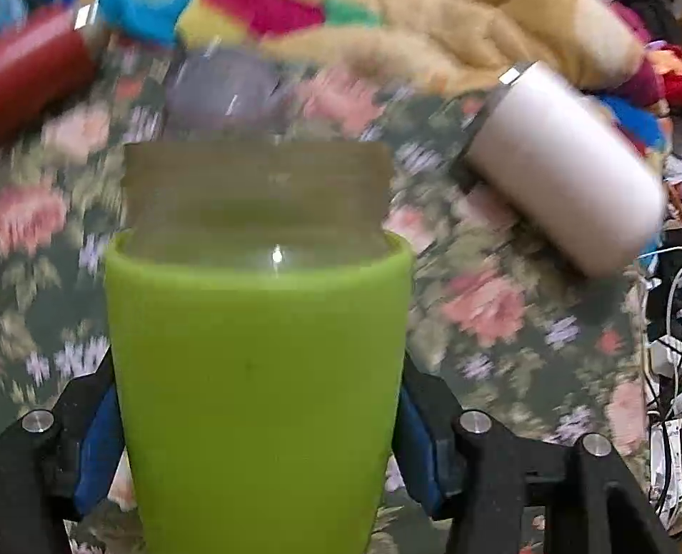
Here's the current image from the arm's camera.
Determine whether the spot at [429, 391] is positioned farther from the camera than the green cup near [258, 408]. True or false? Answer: True.
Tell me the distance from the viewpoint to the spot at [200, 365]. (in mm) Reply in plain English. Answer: About 74 mm.
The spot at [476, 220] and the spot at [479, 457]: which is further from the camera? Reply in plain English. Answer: My answer is the spot at [476, 220].
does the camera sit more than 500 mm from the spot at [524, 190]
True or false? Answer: False.
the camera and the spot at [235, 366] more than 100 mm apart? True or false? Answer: False.
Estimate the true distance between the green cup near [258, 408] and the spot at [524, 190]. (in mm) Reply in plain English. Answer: Roughly 239 mm.
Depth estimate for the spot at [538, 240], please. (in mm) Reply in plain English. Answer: I'd estimate 287 mm.
